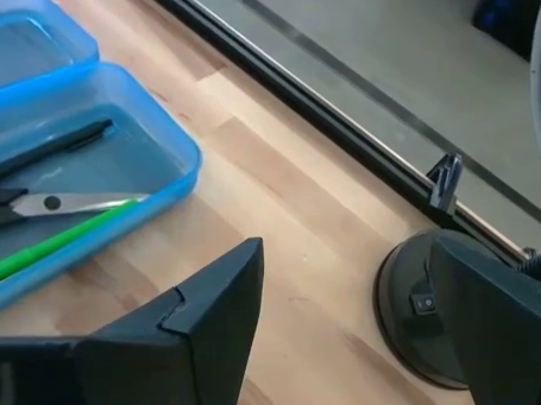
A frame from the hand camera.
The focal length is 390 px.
**Is the green pen at x=23, y=259 more or less of a hazard to an arm working on the left side of the view than to one on the right?**
More.

**If you index the photo as a matrix with rows counted from the top, does the black pen at x=43, y=146 sit in a later row than the green pen at x=23, y=259?**
No.

